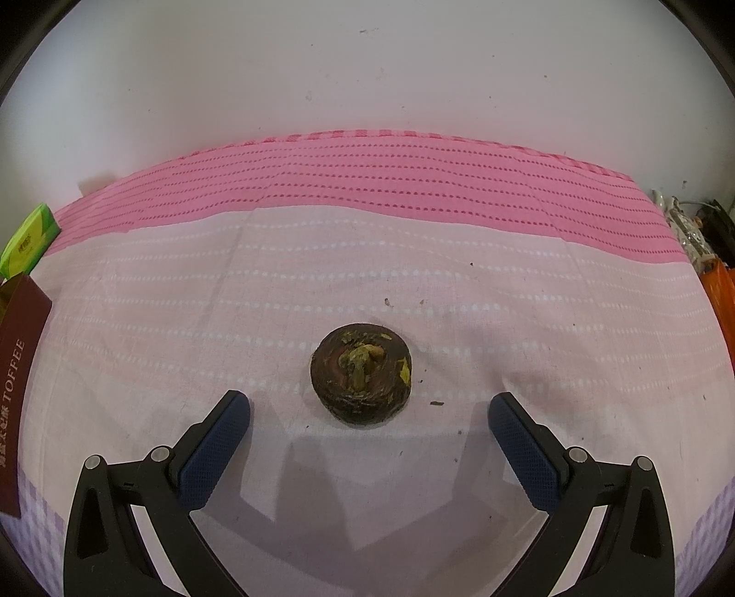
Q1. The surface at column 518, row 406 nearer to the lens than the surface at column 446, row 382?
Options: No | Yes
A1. Yes

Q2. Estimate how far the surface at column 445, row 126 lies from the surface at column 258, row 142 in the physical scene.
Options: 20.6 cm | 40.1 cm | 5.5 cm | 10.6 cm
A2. 20.6 cm

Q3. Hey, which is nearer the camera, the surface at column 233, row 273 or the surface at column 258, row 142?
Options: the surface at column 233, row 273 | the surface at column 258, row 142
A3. the surface at column 233, row 273

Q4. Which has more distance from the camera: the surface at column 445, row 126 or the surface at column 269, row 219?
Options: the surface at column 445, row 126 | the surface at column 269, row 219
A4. the surface at column 445, row 126

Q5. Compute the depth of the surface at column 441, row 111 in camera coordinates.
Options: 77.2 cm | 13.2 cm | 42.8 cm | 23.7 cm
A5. 23.7 cm

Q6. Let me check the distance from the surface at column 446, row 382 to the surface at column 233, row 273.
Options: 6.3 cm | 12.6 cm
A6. 12.6 cm

